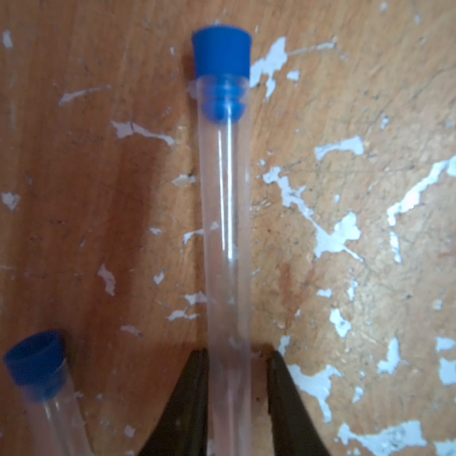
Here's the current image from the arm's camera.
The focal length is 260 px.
**Which direction, left or right, aligns the end effector with the blue stopper near 34,358?**
left

